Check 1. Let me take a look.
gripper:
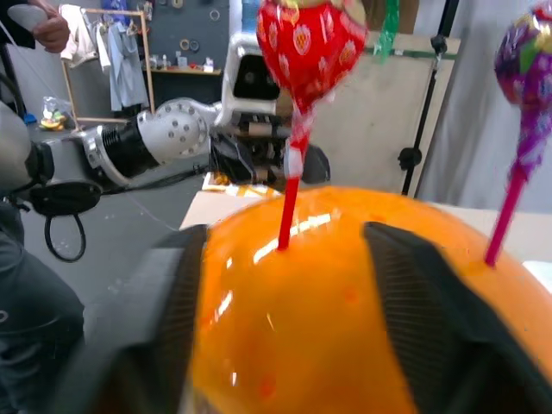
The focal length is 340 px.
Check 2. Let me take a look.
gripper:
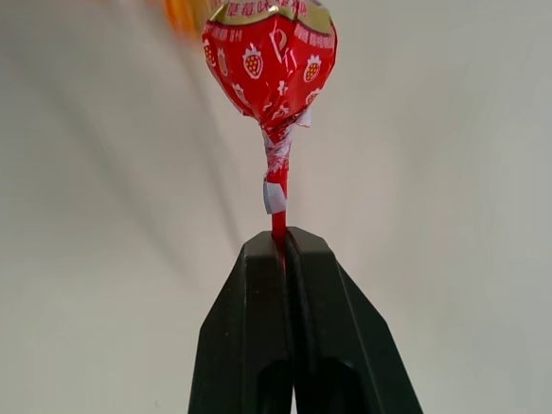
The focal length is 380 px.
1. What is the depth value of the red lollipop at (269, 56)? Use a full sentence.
The image puts the red lollipop at (269, 56) at a depth of 7.9 cm.
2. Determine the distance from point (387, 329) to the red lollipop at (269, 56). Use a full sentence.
The Euclidean distance from point (387, 329) to the red lollipop at (269, 56) measures 5.9 cm.
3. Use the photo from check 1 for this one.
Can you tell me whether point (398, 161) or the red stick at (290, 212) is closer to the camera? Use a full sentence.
In the depth comparison of point (398, 161) and the red stick at (290, 212), the closer one is the red stick at (290, 212).
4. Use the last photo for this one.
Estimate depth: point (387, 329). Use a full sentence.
Point (387, 329) lies at roughly 6.5 cm from the camera.
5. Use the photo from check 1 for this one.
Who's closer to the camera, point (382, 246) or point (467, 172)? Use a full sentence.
Checking point (382, 246) against point (467, 172), the one with less depth is point (382, 246).
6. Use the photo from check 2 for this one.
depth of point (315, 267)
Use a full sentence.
The range from the camera to point (315, 267) is 7.4 cm.
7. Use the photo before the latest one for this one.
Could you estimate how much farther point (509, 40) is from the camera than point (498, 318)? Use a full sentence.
From the camera, point (509, 40) is more distant than point (498, 318) by 4.7 cm.
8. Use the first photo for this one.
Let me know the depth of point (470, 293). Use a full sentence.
Point (470, 293) appears at a camera distance of 6.9 cm.
